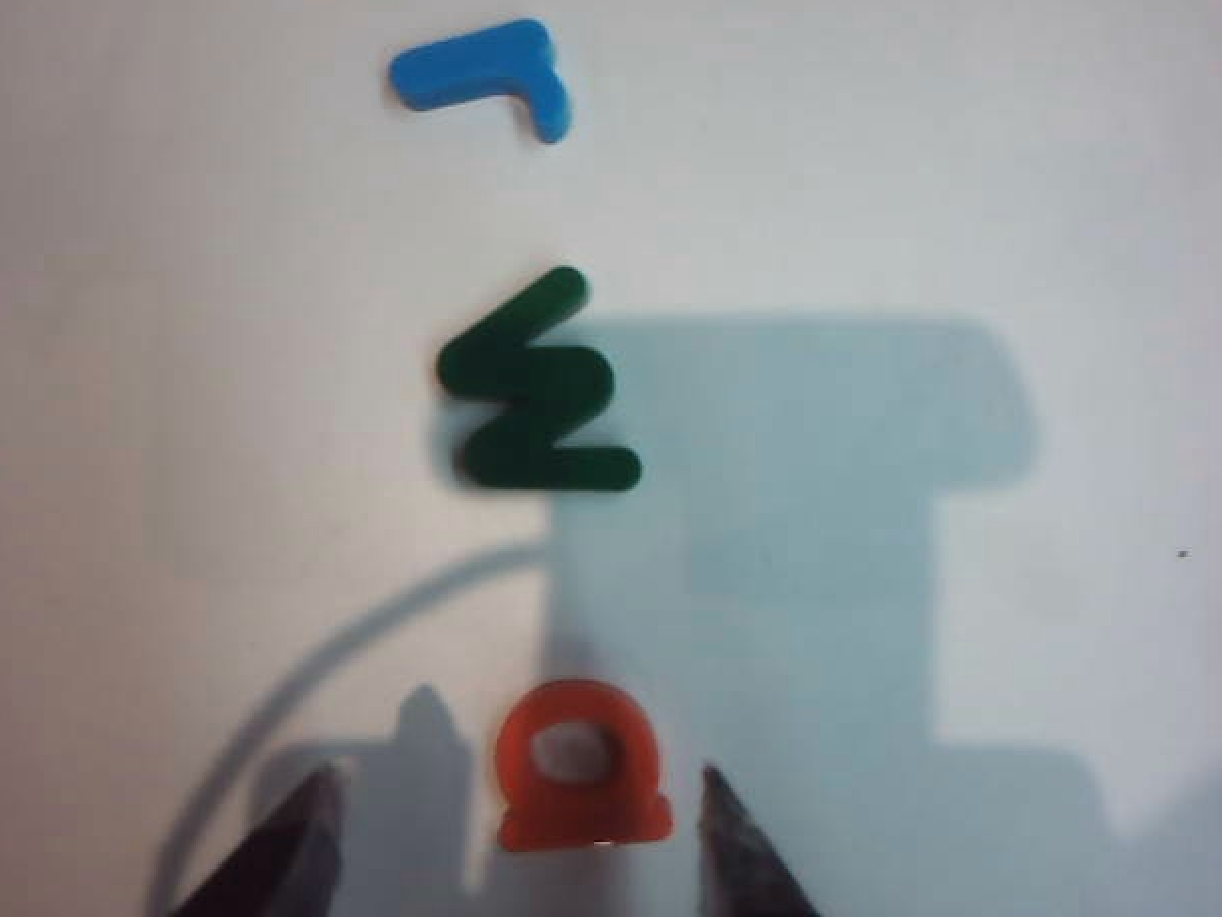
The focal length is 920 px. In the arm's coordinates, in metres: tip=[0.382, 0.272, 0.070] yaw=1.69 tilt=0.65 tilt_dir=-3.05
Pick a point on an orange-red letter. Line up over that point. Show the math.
Orange-red letter: pixel (580, 762)
Spot straight below the gripper: (538, 722)
Gap right in the image ~ 0.006 m
Gap up in the image ~ -0.007 m
Image right, in the arm's axes = (cos(yaw), sin(yaw)) = (cos(1.69), sin(1.69)) = (-0.119, 0.993)
Image up, in the arm's axes = (-sin(yaw), cos(yaw)) = (-0.993, -0.119)
Move = gap right * image right + gap up * image up = 0.006 * (-0.119, 0.993) + (-0.007) * (-0.993, -0.119) = (0.006, 0.007) m
Goal = tip + move = (0.382, 0.272) + (0.006, 0.007) = (0.388, 0.279) m
Distance to move = sqrt(0.006**2 + 0.007**2) = 0.009 m
Lined up before moving (within 0.02 m)? 0.009 < 0.02, so yes
